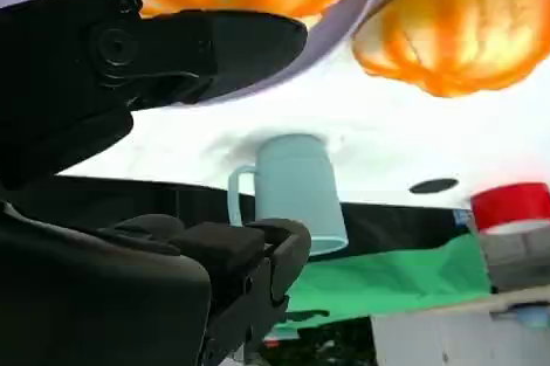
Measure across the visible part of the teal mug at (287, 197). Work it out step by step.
True span ≈ 9.5 cm
Opposite edges: (229, 210), (334, 188)
Apparent span = √((334 − 229)² + (210 − 188)²) = 107 px
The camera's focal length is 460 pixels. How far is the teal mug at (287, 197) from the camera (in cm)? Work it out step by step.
Depth = focal length × true span ÷ apparent span = 460 × 9.5 ÷ 107 = 40.8 cm
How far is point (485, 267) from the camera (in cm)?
95.9
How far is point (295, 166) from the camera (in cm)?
40.4
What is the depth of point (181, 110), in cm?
36.2
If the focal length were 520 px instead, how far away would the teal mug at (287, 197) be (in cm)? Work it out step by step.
Depth = focal length × true span ÷ apparent span = 520 × 9.5 ÷ 107 = 46.2 cm
